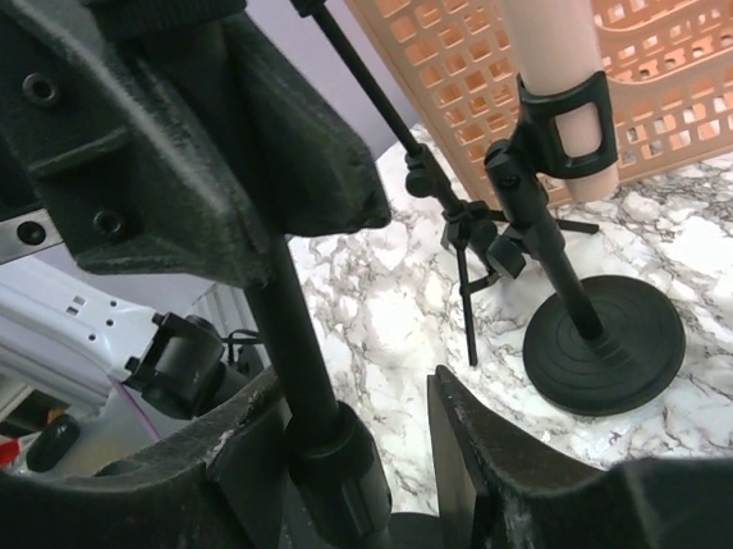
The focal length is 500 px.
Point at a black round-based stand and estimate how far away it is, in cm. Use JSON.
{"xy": [609, 374], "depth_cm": 34.0}
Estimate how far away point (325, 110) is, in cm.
7.0
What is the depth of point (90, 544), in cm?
5.1
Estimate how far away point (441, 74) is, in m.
0.385
